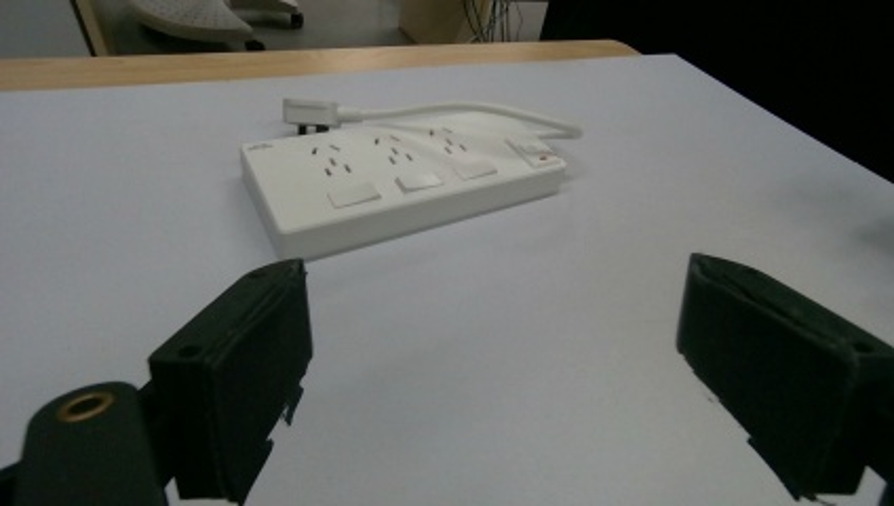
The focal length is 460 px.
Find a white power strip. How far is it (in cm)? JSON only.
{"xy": [353, 186], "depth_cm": 27.5}
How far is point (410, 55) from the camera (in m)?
0.527
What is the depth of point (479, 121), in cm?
36.1
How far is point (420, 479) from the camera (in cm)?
19.3
